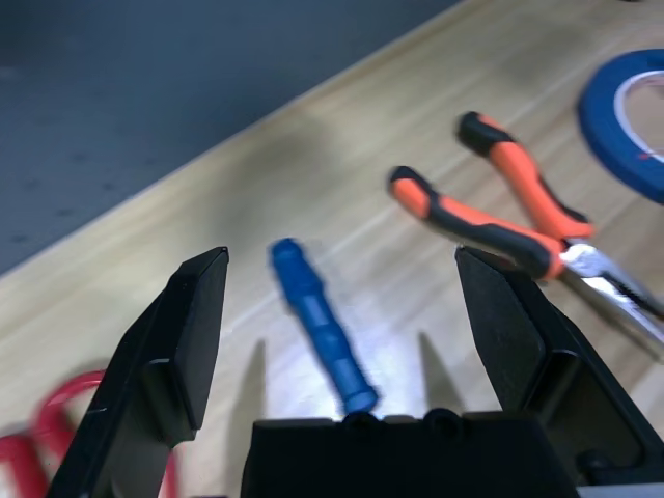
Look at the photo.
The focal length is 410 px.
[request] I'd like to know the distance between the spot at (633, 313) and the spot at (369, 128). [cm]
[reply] Around 17 centimeters.
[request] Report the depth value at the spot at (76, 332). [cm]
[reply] Around 21 centimeters.
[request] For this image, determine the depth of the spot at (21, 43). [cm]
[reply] Around 14 centimeters.
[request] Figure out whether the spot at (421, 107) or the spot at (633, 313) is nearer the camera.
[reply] The spot at (633, 313).
